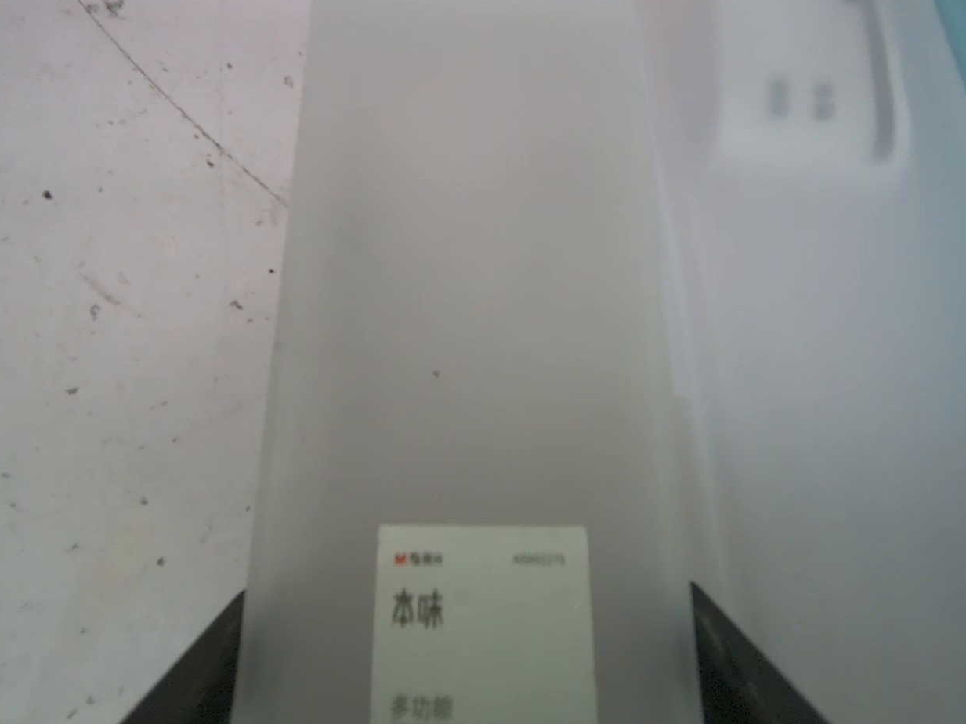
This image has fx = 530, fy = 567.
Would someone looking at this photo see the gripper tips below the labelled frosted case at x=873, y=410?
yes
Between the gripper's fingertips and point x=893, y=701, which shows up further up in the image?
the gripper's fingertips
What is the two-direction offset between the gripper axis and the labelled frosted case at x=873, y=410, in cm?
right: 7.7 cm, up: 2.8 cm
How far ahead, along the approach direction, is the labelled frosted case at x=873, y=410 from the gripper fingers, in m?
~0.019 m
